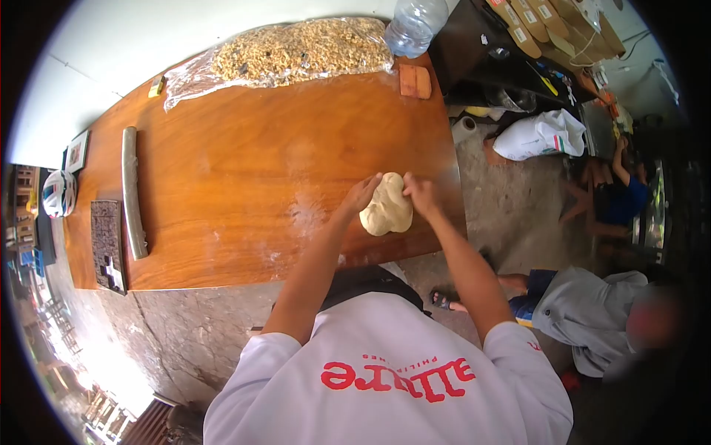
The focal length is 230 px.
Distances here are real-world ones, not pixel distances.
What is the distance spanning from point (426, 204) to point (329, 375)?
16.49 inches

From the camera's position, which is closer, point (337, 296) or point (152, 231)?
point (337, 296)

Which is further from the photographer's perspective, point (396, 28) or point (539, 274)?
point (539, 274)

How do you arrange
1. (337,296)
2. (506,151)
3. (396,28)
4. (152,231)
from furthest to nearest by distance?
(506,151)
(152,231)
(396,28)
(337,296)

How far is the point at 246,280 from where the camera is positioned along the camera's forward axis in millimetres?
649

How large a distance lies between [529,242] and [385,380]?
207.6 centimetres

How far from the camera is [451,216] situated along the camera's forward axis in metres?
0.71

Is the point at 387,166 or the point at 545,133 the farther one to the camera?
the point at 545,133

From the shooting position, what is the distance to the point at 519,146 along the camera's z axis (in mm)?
1251

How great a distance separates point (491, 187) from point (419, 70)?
126.8 cm

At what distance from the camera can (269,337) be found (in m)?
0.26

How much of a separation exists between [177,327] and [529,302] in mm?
2525

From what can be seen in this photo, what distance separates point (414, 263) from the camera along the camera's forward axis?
1.52 m

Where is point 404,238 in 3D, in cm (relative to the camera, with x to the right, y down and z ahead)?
(15.7, 5.7, 70.7)

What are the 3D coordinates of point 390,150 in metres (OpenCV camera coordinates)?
(0.108, -0.218, 0.678)

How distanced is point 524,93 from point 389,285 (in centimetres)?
141.2

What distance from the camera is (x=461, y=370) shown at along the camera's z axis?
19.8 centimetres

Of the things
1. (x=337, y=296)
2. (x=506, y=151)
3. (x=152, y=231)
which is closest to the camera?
(x=337, y=296)

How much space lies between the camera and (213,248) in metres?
0.62

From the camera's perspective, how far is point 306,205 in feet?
2.16

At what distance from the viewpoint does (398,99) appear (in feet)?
2.20

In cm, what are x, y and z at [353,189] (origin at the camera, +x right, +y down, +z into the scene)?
(-0.4, -7.5, 54.9)

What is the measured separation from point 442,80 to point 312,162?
78.6 centimetres
